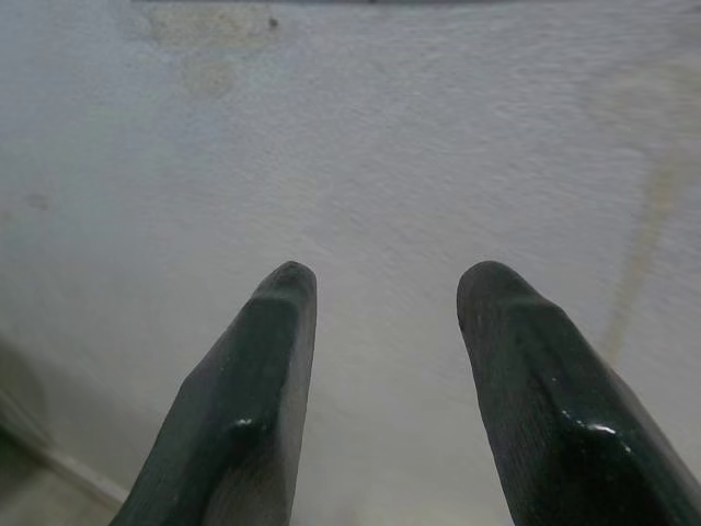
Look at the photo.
Input: Depth of the spot at pixel <485, 159> from the viewer?
Output: About 186 mm
Input: Check which of the spot at pixel <497, 362> and the spot at pixel <136, 179> is farther from the camera.
Output: The spot at pixel <136, 179>
Input: How far does the camera sit from the spot at pixel <658, 101>?
Output: About 151 mm
Input: Which object has the greater depth, the spot at pixel <150, 224> or the spot at pixel <611, 397>?
Output: The spot at pixel <150, 224>
Input: What's the depth to the spot at pixel <136, 181>?
Output: About 299 mm
Input: What's the straight distance from the spot at pixel <658, 101> over to the spot at pixel <150, 224>?
Output: About 300 mm
